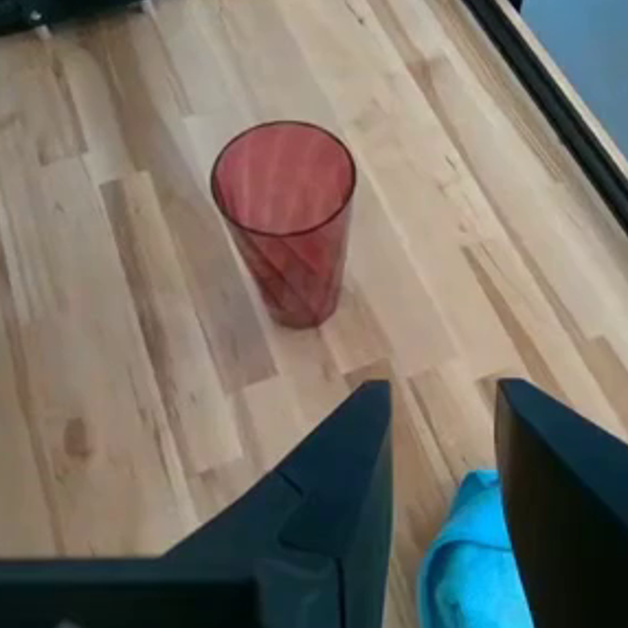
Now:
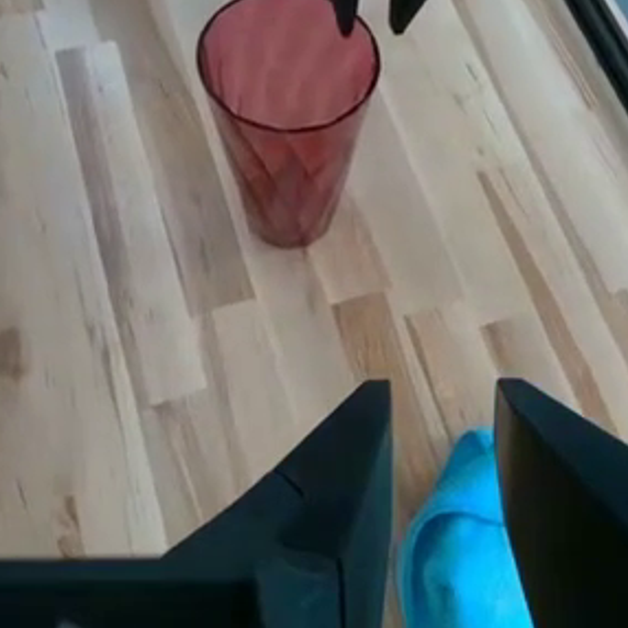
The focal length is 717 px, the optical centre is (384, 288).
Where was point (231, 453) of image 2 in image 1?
hidden
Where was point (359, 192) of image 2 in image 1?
[359, 276]
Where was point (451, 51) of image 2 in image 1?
[431, 147]
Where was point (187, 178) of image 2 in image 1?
[215, 278]
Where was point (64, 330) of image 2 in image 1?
[121, 415]
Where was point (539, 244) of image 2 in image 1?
[520, 304]
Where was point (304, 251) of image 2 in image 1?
[317, 330]
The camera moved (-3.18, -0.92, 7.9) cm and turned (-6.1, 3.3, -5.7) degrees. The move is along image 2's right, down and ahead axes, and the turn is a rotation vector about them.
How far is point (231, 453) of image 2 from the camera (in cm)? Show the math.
In image 1: hidden, so can't triangulate
Depth ≈ 43.1 cm
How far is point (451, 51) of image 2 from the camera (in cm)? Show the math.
In image 1: (431, 147)
Lens distortion: small
Without the rotation = (431, 147) rotated by (6.1, -3.3, 5.7) degrees = (408, 70)
Disparity in x = 408 - 451 = -43 px
Pixels from centre = 408 - 384 = 24 px
Depth = (focal length × move right - pixels from centre × move ahead) / disparity = (717 × (-3.18) - 24 × 7.9) / (-43) = (-2280.06 - 189.6) / (-43) = -2469.66 / (-43) = 57.4 cm
